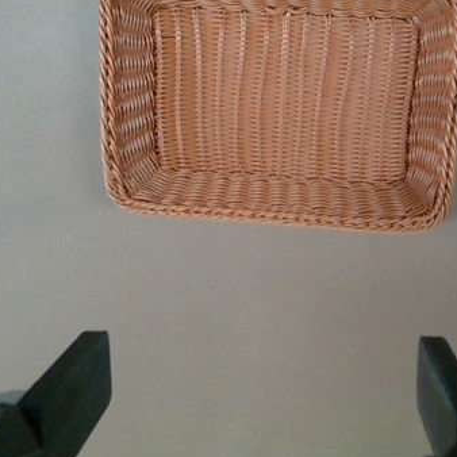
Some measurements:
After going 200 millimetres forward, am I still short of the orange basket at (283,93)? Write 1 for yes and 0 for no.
1
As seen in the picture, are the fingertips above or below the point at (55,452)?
above
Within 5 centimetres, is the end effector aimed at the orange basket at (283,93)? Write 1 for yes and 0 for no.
0
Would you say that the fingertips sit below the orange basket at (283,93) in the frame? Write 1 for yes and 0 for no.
1
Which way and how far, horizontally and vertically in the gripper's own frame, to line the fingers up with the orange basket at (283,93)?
left by 6 millimetres, then up by 104 millimetres
